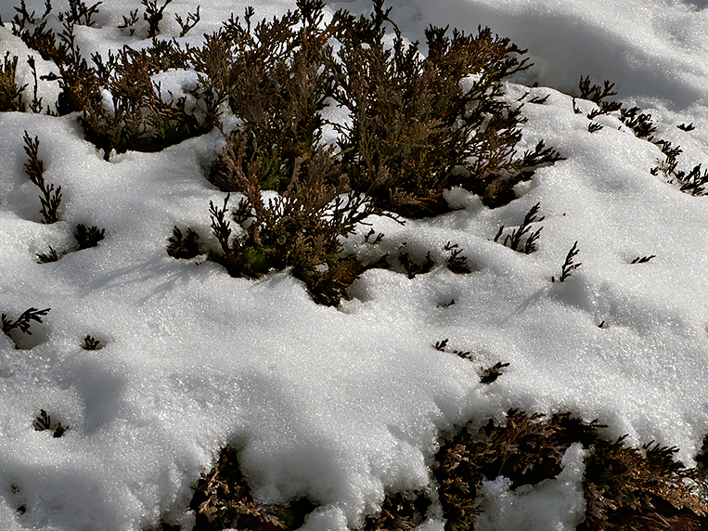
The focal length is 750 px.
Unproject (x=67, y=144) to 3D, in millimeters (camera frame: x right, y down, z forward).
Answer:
(-1466, -618, 3756)

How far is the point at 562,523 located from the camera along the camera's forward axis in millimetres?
2982

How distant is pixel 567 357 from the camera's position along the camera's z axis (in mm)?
3341

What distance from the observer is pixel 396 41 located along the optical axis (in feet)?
15.1

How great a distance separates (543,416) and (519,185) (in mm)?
1580

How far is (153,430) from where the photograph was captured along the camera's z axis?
2726 millimetres

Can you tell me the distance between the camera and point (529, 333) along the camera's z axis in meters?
3.43

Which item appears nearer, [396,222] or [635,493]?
[635,493]

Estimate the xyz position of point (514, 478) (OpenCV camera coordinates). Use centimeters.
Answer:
(65, 86, 306)

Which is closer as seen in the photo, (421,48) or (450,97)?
(450,97)

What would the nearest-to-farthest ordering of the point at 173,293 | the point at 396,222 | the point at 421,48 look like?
the point at 173,293
the point at 396,222
the point at 421,48

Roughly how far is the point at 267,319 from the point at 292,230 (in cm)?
47

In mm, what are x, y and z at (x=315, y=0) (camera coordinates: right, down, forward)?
(-303, -2007, 5738)

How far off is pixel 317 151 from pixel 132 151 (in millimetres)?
1046

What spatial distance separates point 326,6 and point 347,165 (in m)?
2.69

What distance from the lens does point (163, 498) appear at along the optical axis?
263cm

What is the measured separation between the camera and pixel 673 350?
11.4 feet

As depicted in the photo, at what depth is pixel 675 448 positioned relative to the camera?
3.07 meters

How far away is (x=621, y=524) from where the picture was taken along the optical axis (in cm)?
302

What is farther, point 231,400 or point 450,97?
point 450,97

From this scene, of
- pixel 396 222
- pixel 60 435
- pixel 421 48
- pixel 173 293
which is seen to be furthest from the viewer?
pixel 421 48

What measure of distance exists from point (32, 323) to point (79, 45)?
2.74 metres

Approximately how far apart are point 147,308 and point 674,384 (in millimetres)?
2310
